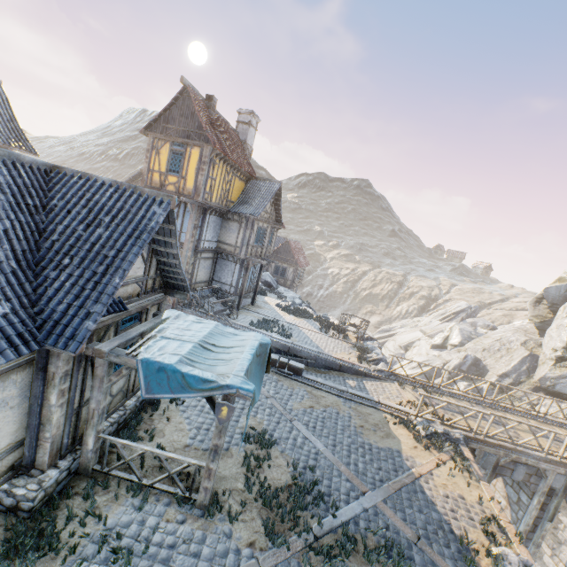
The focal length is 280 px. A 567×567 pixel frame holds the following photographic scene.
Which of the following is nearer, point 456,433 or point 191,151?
point 456,433

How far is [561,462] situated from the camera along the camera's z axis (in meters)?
11.8

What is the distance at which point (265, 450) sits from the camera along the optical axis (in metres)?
8.42

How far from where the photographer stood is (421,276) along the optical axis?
7462cm

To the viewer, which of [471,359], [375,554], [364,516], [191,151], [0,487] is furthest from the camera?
[471,359]

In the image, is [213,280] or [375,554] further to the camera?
[213,280]

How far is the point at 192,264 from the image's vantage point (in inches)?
741

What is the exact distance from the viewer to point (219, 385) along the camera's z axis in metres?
5.62

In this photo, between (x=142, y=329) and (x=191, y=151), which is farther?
(x=191, y=151)

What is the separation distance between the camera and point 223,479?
23.3 feet

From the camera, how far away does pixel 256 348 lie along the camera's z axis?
7.70 meters

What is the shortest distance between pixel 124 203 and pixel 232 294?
15.1m

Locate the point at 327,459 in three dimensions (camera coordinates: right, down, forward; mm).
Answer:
(1347, 5404, 8711)

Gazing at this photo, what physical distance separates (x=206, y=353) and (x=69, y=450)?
140 inches

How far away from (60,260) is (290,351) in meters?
13.1

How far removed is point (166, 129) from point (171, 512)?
17794mm

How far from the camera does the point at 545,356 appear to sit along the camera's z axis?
27.1 meters

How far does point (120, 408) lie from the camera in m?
8.00

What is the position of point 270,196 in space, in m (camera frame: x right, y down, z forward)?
(-0.93, -6.31, 20.50)

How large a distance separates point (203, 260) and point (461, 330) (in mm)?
36668

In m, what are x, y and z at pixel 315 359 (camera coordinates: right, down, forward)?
(1.90, 4.44, 16.62)

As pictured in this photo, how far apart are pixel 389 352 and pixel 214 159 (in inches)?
1582

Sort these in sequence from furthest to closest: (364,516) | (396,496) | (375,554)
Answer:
(396,496)
(364,516)
(375,554)
